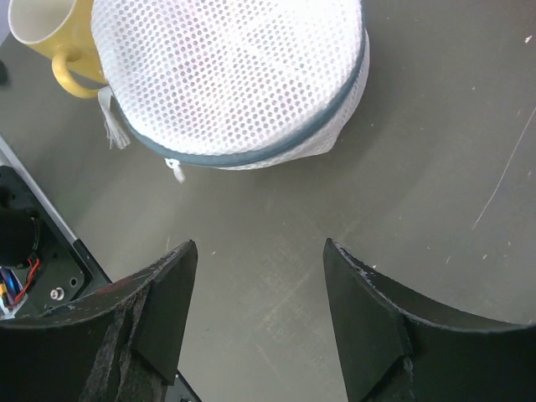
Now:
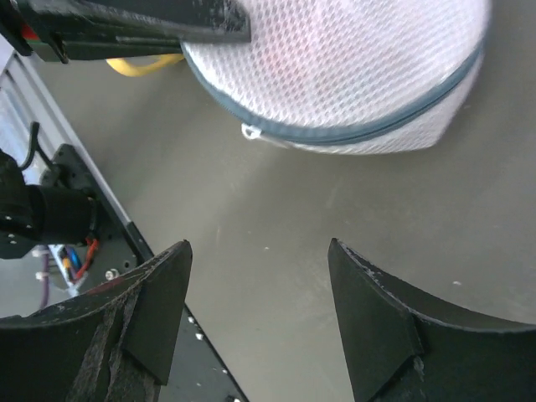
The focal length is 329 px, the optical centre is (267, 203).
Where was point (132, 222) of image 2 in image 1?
[79, 239]
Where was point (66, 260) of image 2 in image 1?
[2, 285]
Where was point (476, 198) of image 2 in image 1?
[382, 196]
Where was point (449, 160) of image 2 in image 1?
[361, 167]
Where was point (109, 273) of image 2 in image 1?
[54, 292]
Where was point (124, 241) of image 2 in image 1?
[71, 259]
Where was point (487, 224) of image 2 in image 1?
[392, 216]
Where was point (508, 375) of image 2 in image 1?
on the gripper
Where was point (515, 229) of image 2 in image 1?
[412, 218]
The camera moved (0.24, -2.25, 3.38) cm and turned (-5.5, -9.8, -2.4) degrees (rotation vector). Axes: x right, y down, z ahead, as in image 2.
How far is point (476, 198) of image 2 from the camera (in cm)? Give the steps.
Same point in image 1: (382, 196)
Lens distortion: small
With the camera's turn undone = (382, 196) rotated by (5.5, 9.8, 2.4) degrees = (452, 169)
Parallax in y = 169 - 198 = -29 px
Pixels from centre = 169 - 203 = -34 px
Depth = (focal length * move down - pixels from centre * move ahead) / parallax = (329 * (-2.25) - (-34) * 3.38) / (-29) = (-740.25 - (-114.92)) / (-29) = -625.33 / (-29) = 21.6 cm
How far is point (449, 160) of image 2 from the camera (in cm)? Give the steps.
Same point in image 1: (361, 167)
Lens distortion: small
With the camera's turn undone = (361, 167) rotated by (5.5, 9.8, 2.4) degrees = (430, 136)
Parallax in y = 136 - 160 = -24 px
Pixels from centre = 136 - 203 = -67 px
Depth = (focal length * move down - pixels from centre * move ahead) / parallax = (329 * (-2.25) - (-67) * 3.38) / (-24) = (-740.25 - (-226.46)) / (-24) = -513.79 / (-24) = 21.4 cm
